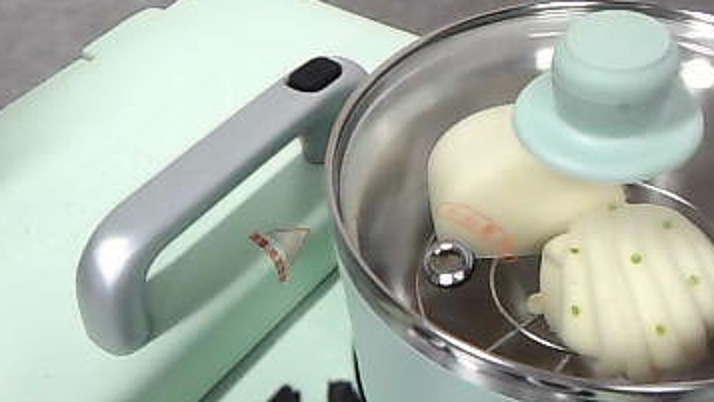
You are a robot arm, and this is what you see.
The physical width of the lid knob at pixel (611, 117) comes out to 0.043 m.
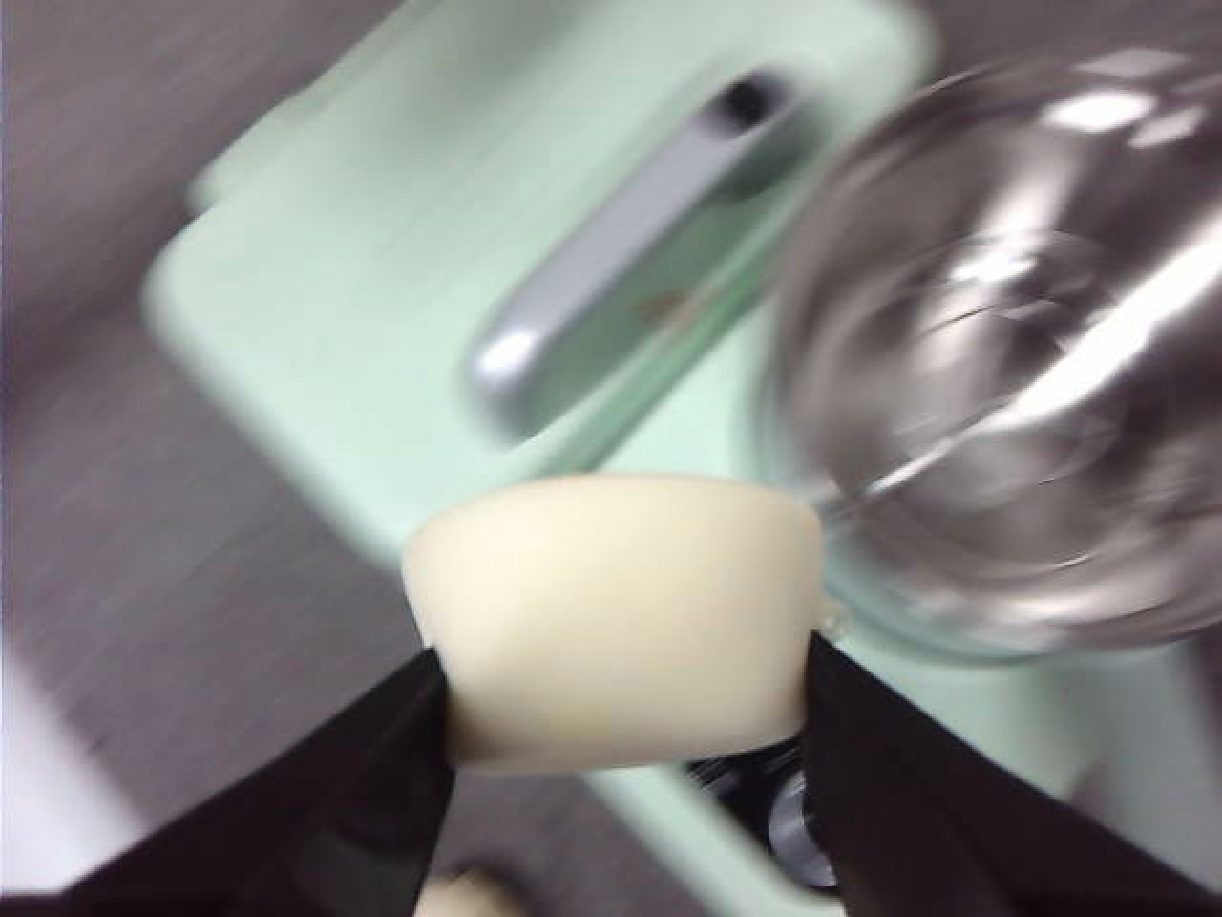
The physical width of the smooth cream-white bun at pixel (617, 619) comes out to 0.037 m.
